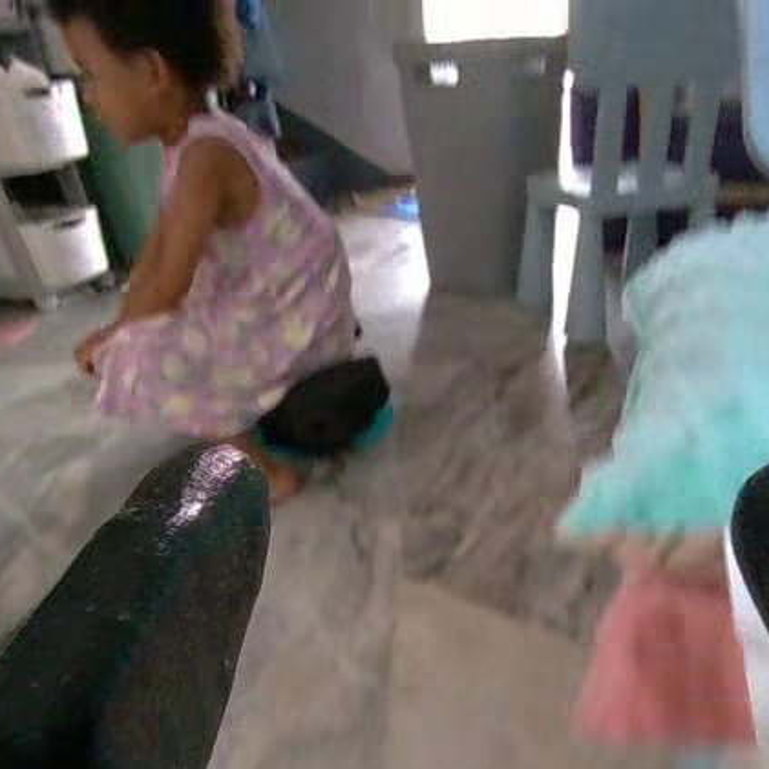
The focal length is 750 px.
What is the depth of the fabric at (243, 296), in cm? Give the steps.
True size ≈ 38.6 cm
Opposite edges: (195, 433), (288, 171)
Size in pixels = √((288 − 195)² + (433 − 171)²) = 278 px
Distance from the camera = focal length × true size / size in pixels = 750 × 38.6 / 278 = 104.1 cm
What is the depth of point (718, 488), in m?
0.185
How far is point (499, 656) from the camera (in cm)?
77.8
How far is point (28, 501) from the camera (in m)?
1.081
